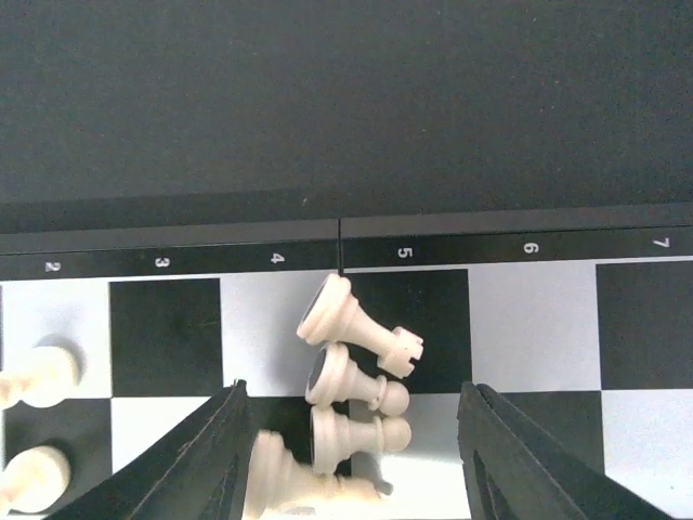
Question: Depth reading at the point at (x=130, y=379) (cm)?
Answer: Around 11.3 cm.

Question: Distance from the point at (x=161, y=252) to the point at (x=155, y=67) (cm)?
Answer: About 6.1 cm, straight-line.

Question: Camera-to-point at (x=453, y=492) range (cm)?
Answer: 10.6 cm or so.

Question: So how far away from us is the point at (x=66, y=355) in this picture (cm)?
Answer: The point at (x=66, y=355) sits about 11.2 cm away.

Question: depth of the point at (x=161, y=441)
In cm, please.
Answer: Somewhere near 6.7 cm.

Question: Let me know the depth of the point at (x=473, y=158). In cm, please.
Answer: About 12.2 cm from the camera.

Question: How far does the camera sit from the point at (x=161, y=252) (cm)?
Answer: It's about 11.4 cm away.

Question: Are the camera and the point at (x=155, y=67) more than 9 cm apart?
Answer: yes

